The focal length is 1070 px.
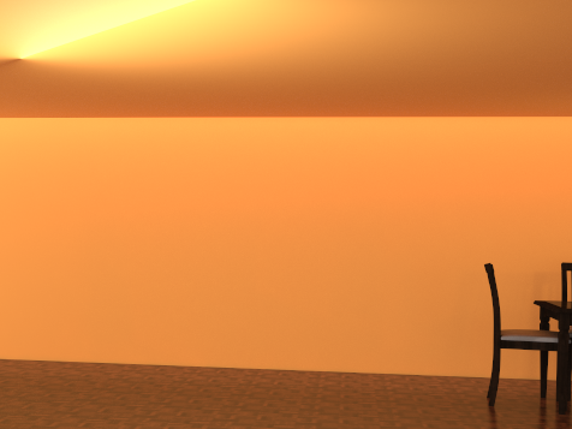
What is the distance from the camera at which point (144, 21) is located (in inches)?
148

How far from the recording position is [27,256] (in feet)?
24.8

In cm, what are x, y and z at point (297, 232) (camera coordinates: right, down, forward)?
(7, 13, 746)

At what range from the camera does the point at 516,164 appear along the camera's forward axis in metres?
7.37

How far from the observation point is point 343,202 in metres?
7.44

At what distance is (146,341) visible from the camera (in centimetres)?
751

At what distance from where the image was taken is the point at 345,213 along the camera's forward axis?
293 inches

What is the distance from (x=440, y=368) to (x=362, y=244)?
0.99 meters

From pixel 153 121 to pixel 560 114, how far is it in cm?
271

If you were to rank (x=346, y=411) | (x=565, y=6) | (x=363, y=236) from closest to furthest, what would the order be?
1. (x=565, y=6)
2. (x=346, y=411)
3. (x=363, y=236)

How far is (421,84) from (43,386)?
2869 mm

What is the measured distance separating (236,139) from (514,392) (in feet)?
8.20

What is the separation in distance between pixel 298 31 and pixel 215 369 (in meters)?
3.83

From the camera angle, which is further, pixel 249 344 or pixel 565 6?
pixel 249 344

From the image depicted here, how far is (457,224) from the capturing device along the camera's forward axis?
7391 millimetres

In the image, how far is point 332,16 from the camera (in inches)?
146

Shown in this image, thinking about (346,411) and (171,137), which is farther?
(171,137)

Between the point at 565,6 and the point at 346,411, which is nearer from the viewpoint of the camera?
the point at 565,6

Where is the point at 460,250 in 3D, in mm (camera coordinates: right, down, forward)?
(1172, 246, 7388)

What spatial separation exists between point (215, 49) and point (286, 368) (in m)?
3.54

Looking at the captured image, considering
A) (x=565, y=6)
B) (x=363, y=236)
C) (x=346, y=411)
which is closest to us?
(x=565, y=6)

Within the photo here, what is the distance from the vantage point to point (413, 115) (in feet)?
22.7

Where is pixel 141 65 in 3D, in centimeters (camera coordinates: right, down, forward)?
(-66, -68, 480)
